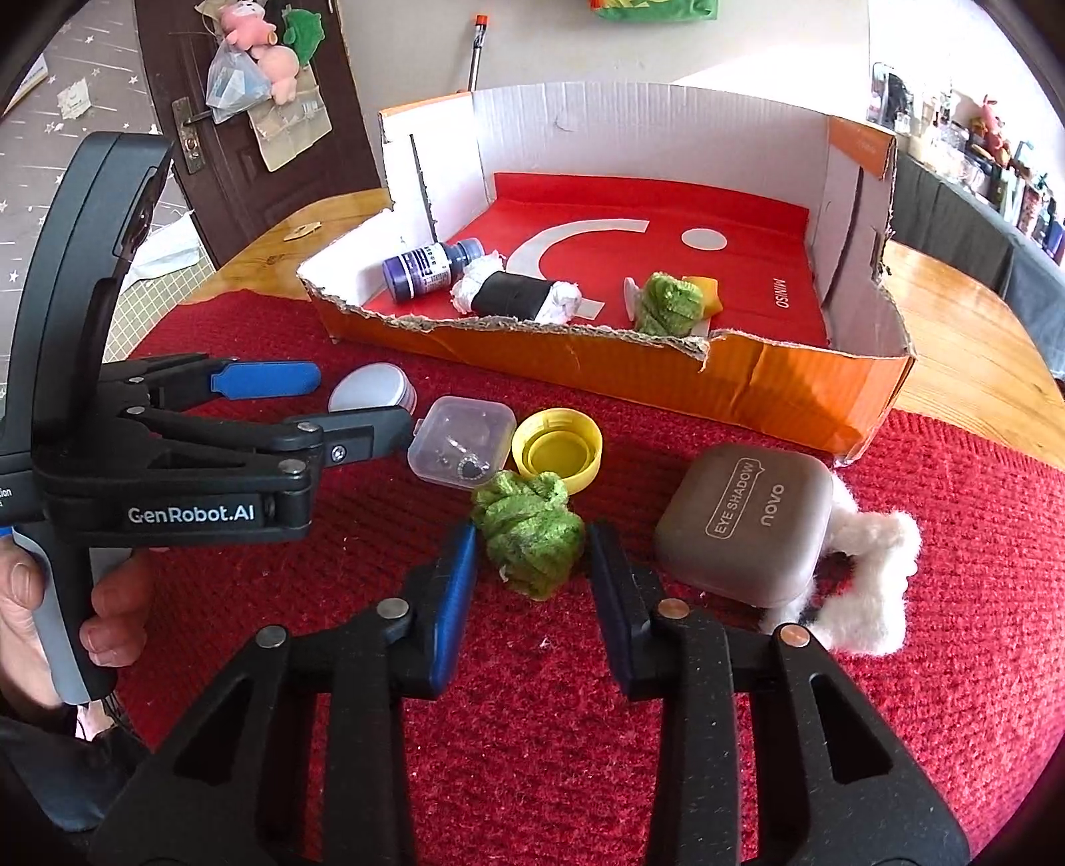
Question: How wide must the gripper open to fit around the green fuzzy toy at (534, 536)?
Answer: Best guess: 25 millimetres.

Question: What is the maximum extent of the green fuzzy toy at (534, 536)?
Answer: It measures roughly 37 millimetres.

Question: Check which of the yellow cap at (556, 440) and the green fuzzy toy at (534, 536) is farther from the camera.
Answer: the yellow cap

